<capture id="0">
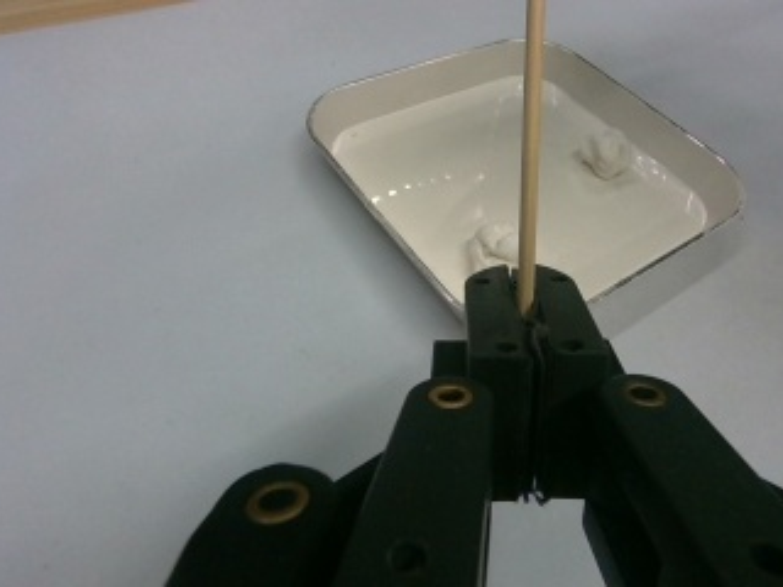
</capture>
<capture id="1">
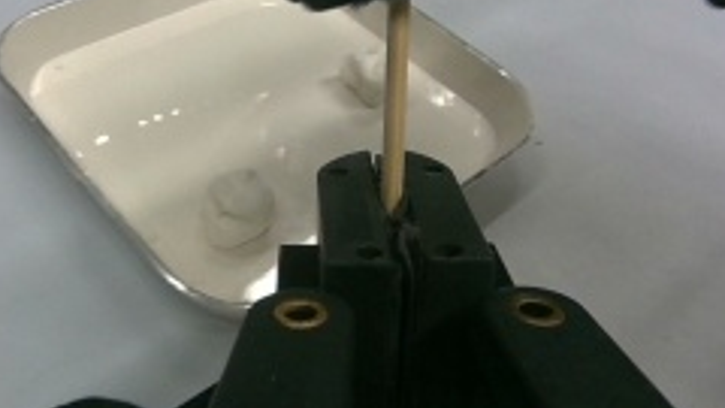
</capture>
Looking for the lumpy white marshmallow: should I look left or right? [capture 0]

Right

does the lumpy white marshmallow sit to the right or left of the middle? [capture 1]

Left

